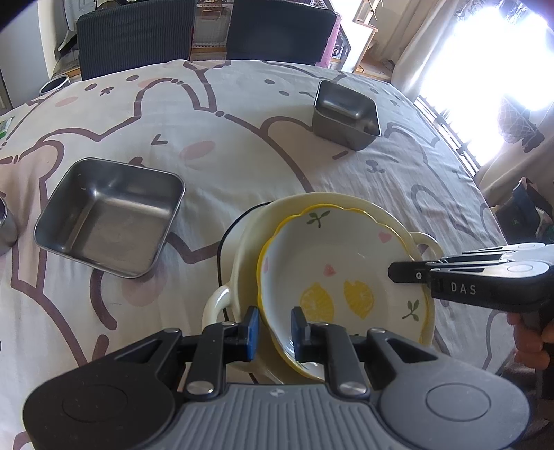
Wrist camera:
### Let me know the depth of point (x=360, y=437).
About 0.042 metres

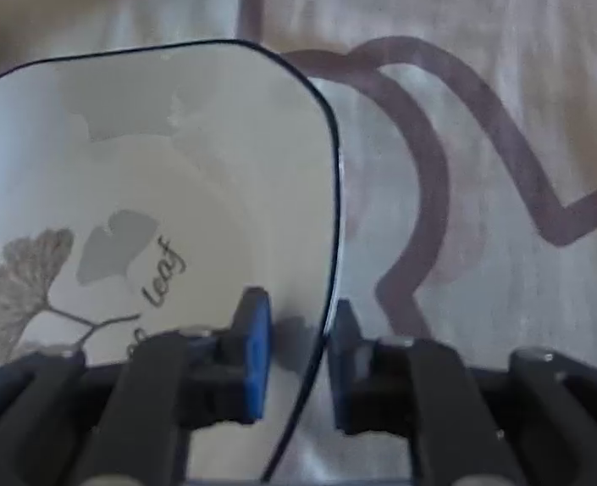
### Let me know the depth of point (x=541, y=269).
About 0.200 metres

